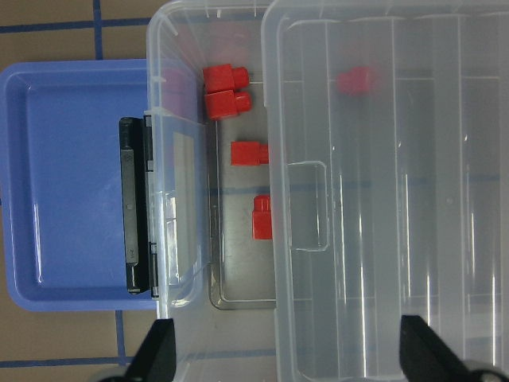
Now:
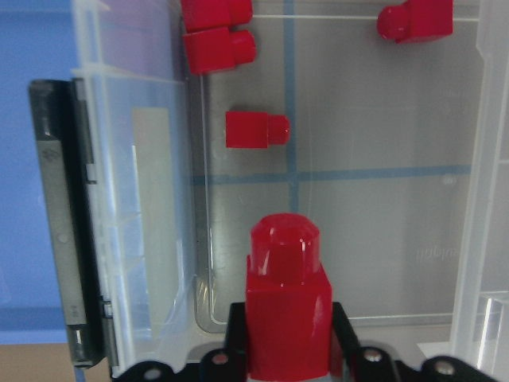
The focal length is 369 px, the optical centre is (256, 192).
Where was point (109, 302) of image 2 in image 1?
[154, 243]
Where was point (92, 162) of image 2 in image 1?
[151, 159]
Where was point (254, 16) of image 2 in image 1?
[251, 82]
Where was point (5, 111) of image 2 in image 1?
[87, 144]
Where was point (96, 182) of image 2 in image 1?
[153, 170]
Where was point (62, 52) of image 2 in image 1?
[127, 107]
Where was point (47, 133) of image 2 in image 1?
[126, 146]
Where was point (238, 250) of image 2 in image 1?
[240, 243]
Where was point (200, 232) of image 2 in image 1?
[213, 230]
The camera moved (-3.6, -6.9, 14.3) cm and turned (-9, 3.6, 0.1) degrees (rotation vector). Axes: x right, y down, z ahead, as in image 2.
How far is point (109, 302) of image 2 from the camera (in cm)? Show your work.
Match in image 1: (154, 243)
Lens distortion: small
With the camera's turn undone = (154, 243) rotated by (9, -3.6, -0.1) degrees = (130, 185)
Parallax in y = 185 - 302 = -117 px
Pixels from centre = 185 - 192 = -7 px
Depth = (focal length * move down - pixels from centre * move ahead) / parallax = (369 * (-6.9) - (-7) * 14.3) / (-117) = (-2546.1 - (-100.1)) / (-117) = -2446 / (-117) = 20.9 cm
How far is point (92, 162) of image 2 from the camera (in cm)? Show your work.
Match in image 1: (151, 159)
Lens distortion: small
With the camera's turn undone = (151, 159) rotated by (9, -3.6, -0.1) degrees = (122, 98)
Parallax in y = 98 - 162 = -64 px
Pixels from centre = 98 - 192 = -94 px
Depth = (focal length * move down - pixels from centre * move ahead) / parallax = (369 * (-6.9) - (-94) * 14.3) / (-64) = (-2546.1 - (-1344.2)) / (-64) = -1201.9 / (-64) = 18.8 cm
